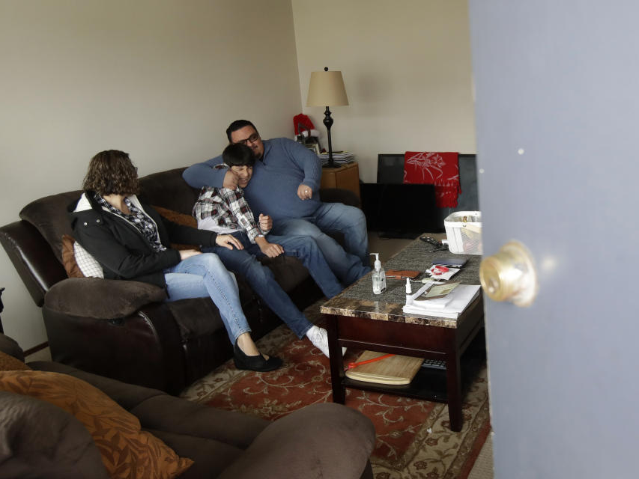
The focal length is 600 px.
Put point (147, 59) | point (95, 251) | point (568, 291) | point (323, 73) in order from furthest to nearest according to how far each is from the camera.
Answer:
point (323, 73) → point (147, 59) → point (95, 251) → point (568, 291)

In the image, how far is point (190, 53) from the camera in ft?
13.5

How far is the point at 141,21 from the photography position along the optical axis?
12.3 ft

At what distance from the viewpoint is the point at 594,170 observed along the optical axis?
446 millimetres

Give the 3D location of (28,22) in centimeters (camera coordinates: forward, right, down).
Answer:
(313, -150, -112)

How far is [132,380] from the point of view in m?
2.49

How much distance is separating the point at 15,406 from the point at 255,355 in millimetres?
1805

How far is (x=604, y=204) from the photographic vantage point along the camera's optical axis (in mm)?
444

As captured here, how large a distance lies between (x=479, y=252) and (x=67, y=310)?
176 cm

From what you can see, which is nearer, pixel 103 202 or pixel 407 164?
pixel 103 202

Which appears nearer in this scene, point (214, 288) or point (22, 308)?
point (214, 288)

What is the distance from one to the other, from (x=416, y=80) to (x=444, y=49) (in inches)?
12.8

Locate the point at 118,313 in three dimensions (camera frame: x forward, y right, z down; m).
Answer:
(2.37, -0.78, 0.29)

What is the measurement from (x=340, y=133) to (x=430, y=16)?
4.02 feet

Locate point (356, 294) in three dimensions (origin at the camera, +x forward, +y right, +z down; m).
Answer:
(2.31, 0.14, 0.21)

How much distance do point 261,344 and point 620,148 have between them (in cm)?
263

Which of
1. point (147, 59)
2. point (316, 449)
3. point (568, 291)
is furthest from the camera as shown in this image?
point (147, 59)

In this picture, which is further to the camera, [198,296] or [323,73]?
[323,73]

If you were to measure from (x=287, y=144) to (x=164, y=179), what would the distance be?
2.63 ft

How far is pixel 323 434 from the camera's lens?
125cm

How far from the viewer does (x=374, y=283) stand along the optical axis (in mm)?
2292

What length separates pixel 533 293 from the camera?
1.67ft

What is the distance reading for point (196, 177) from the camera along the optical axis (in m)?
3.40
